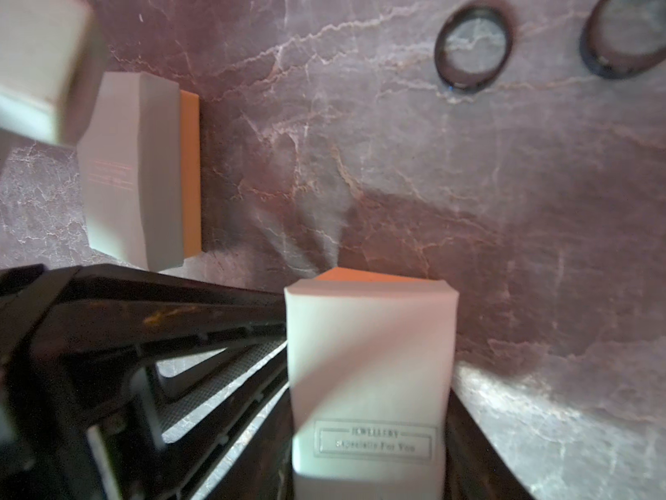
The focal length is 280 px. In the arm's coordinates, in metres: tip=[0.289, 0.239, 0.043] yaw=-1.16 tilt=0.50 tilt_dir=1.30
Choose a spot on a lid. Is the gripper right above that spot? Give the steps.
Lid: pixel (371, 346)
Going straight down, the gripper lands at: (364, 404)
Error right in the picture ≈ 0.007 m
Error up in the picture ≈ 0.025 m
Picture right, in the arm's axes = (cos(yaw), sin(yaw)) = (cos(-1.16), sin(-1.16)) = (0.399, -0.917)
Picture up, in the arm's axes = (-sin(yaw), cos(yaw)) = (0.917, 0.399)
Move = error right × picture right + error up × picture up = 0.007 × (0.399, -0.917) + 0.025 × (0.917, 0.399) = (0.026, 0.004) m
Target = tip + move = (0.289, 0.239) + (0.026, 0.004) = (0.315, 0.243) m
Distance to move = √(0.026² + 0.004²) = 0.026 m
Lined up (within 0.02 m)? 0.026 ≥ 0.02, so no
